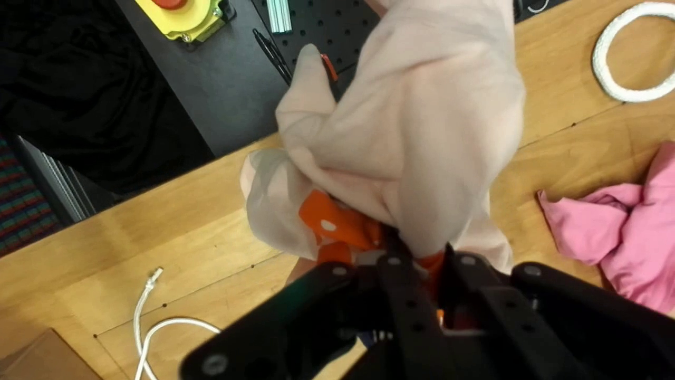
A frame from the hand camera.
### For this photo, is point x=631, y=311 or point x=96, y=113 closer to the camera?
point x=631, y=311

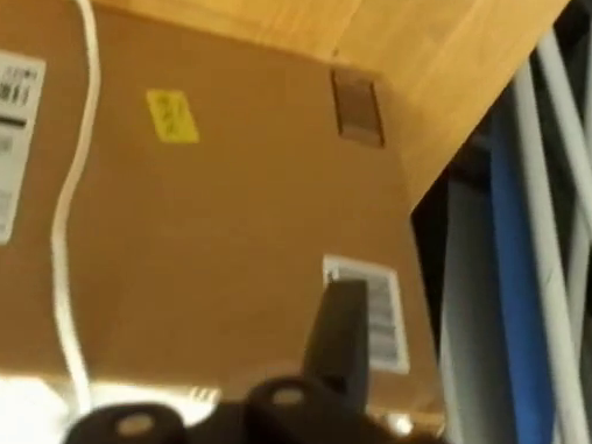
### For this photo, is point x=403, y=60 or point x=485, y=400 closer to the camera?
point x=403, y=60

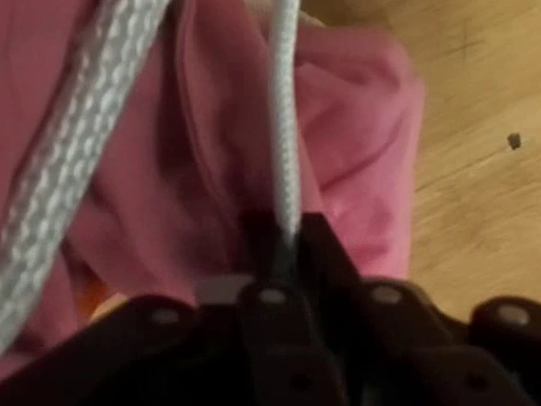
### For this photo, is point x=473, y=142 or point x=149, y=259 closer to the camera?
point x=149, y=259

